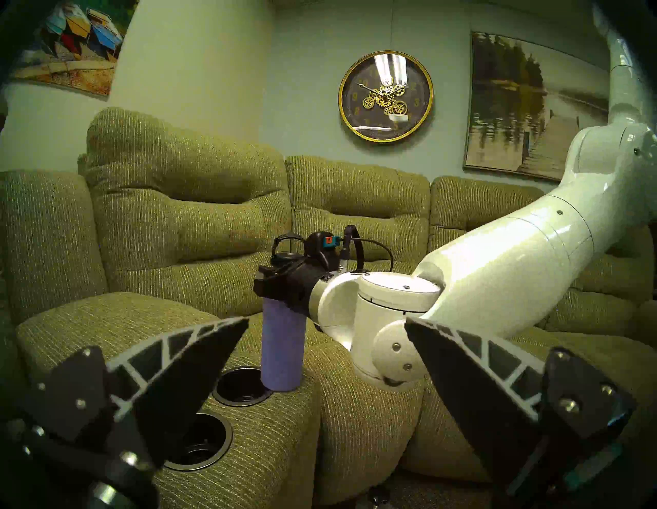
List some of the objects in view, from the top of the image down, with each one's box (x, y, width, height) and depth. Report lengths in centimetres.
1. lake dock picture: [465, 33, 144, 148]; 123.1 cm
2. round wall clock: [338, 51, 95, 92]; 148.7 cm
3. green upholstered sofa: [1, 108, 656, 400]; 65.5 cm

